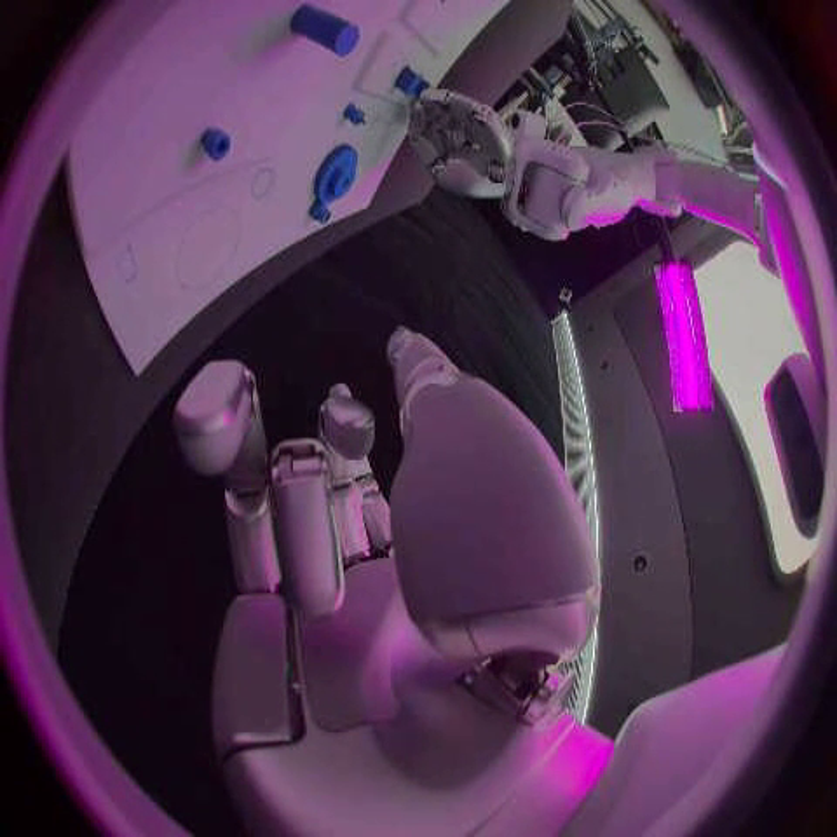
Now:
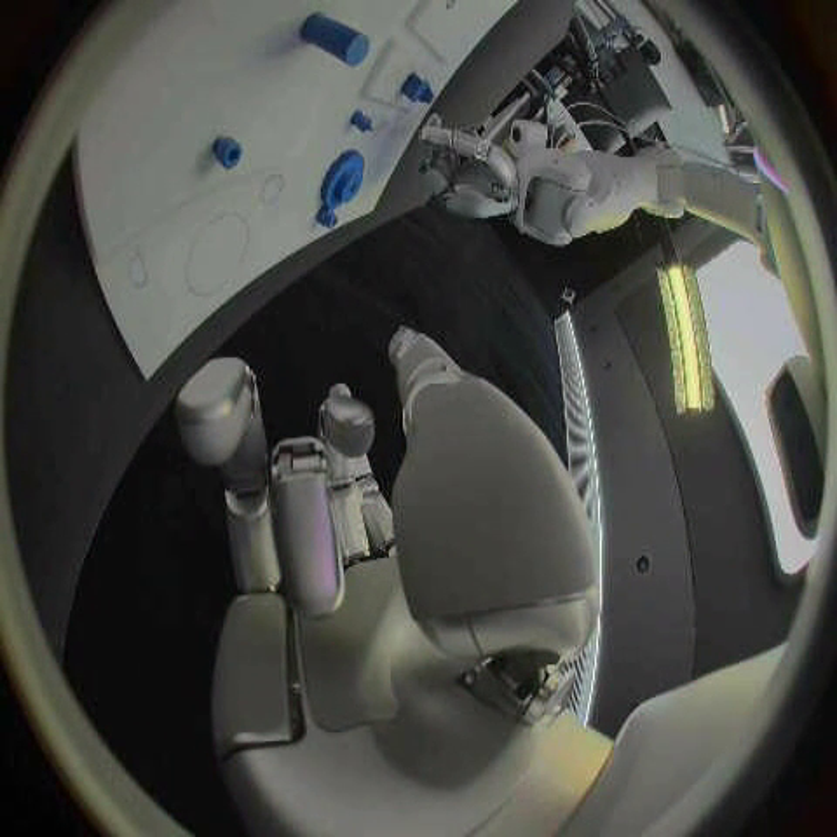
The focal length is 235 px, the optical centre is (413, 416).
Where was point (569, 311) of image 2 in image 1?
[566, 310]
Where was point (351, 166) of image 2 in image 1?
[344, 160]
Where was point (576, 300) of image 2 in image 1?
[573, 300]
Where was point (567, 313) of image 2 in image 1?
[564, 312]
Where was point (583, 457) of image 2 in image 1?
[579, 452]
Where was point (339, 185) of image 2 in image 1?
[332, 180]
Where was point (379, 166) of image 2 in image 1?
[373, 161]
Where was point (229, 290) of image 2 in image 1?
[220, 285]
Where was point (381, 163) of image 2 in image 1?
[375, 158]
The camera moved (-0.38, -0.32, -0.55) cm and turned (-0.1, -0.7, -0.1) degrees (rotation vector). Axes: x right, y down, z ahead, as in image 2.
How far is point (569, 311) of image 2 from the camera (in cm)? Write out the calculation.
In image 1: (566, 310)
Lens distortion: too large to triangulate
Depth by eye ≈ 249.7 cm
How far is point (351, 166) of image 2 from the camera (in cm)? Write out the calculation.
In image 1: (344, 160)
Lens distortion: too large to triangulate
Depth by eye ≈ 19.5 cm
